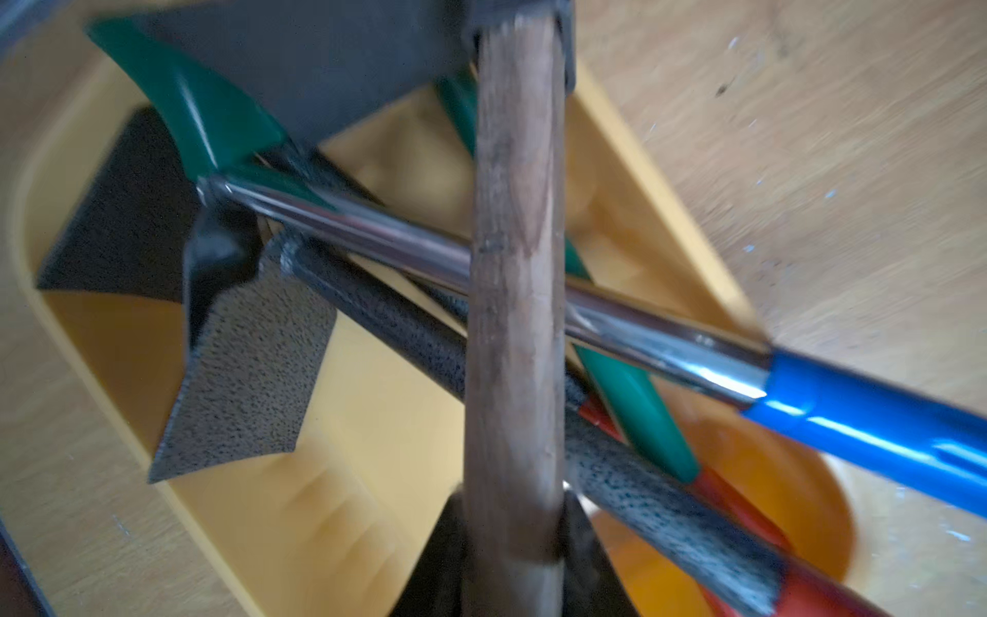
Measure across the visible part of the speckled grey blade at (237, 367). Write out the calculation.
Real size ≈ 6.7 cm
Edges: (193, 351), (310, 394)
Apparent size = √((310 - 193)² + (394 - 351)²) = 125 px
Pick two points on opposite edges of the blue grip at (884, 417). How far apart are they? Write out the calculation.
Real size ≈ 2.4 cm
Edges: (864, 467), (897, 388)
Apparent size = √((897 - 864)² + (467 - 388)²) = 86 px
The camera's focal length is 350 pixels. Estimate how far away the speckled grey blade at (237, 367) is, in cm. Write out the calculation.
Distance from the camera = focal length · real size / apparent size = 350 · 6.7 / 125 = 18.8 cm
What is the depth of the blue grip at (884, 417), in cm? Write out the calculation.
Distance from the camera = focal length · real size / apparent size = 350 · 2.4 / 86 = 9.8 cm
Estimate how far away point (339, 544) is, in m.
0.201
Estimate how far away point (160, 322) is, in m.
0.190
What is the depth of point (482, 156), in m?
0.095
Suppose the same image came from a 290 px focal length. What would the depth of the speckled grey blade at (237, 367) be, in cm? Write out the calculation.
Distance from the camera = focal length · real size / apparent size = 290 · 6.7 / 125 = 15.5 cm
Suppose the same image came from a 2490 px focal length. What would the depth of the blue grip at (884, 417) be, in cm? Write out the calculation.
Distance from the camera = focal length · real size / apparent size = 2490 · 2.4 / 86 = 69.5 cm
